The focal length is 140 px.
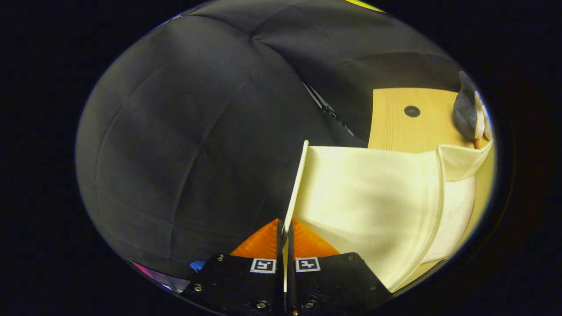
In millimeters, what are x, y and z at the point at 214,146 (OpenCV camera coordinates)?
(-250, -71, 463)

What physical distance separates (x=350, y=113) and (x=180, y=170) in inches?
34.61

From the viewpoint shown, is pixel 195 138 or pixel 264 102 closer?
pixel 195 138

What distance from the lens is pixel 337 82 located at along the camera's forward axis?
0.546m

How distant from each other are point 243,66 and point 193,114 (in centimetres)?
29.8

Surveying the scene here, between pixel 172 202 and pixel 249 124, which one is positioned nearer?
pixel 172 202

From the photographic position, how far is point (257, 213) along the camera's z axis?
0.620 metres

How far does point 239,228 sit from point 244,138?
1.476 feet

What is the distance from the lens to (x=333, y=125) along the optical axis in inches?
33.14

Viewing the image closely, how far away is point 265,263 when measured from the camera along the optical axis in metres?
0.066

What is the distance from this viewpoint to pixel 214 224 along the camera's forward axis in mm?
491

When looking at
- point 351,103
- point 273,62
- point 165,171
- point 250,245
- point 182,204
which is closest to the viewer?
point 250,245

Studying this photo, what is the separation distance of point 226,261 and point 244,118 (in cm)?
53.1

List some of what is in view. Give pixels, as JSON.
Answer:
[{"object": "box lid", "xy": [298, 190]}]

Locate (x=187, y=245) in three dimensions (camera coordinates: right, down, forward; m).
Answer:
(-0.401, 0.383, 0.393)

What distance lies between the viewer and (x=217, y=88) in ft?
1.358

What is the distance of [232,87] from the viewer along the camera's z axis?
0.444m

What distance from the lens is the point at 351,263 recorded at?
5.9cm
